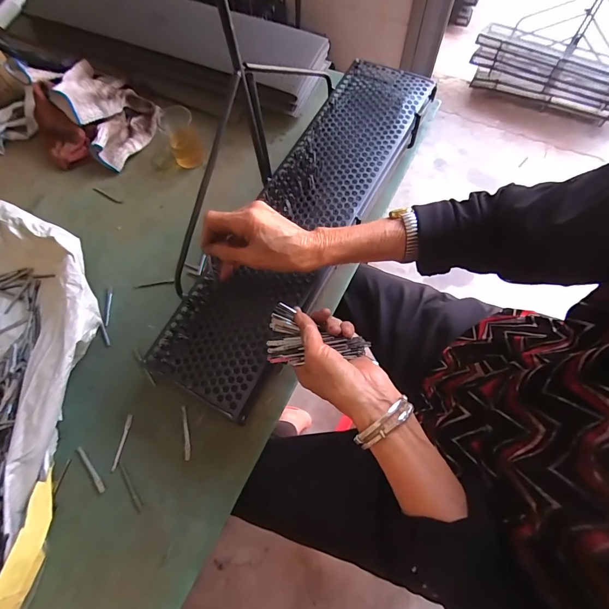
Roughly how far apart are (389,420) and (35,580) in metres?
0.444

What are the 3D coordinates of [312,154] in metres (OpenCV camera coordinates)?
(0.012, -0.217, 0.498)

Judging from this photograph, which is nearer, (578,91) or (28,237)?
(28,237)

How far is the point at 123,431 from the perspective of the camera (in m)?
0.450

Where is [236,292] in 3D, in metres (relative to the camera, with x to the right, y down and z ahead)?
(-0.088, -0.016, 0.440)

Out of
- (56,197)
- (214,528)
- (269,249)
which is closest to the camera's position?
(269,249)

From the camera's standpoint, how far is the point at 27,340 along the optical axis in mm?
502

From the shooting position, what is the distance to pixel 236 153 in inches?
24.29

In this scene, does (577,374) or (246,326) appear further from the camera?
(246,326)

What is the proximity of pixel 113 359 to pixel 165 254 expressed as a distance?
17.4 cm

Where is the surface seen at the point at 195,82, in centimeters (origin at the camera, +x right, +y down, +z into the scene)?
(-21.0, -42.7, 66.1)

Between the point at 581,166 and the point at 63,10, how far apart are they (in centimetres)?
174.5

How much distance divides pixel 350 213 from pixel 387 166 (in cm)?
10.2

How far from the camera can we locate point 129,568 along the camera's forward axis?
1.295 feet

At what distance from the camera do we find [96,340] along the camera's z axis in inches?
19.48

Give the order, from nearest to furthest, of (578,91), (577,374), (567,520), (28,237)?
1. (567,520)
2. (577,374)
3. (28,237)
4. (578,91)

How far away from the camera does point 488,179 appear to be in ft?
4.450

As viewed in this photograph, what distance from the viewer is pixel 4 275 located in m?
0.542

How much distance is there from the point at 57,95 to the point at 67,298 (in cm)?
39.4

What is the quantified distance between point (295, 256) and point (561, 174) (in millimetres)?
1540

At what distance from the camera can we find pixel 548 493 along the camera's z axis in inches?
9.13

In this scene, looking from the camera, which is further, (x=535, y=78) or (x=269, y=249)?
(x=535, y=78)

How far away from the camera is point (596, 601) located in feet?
0.591
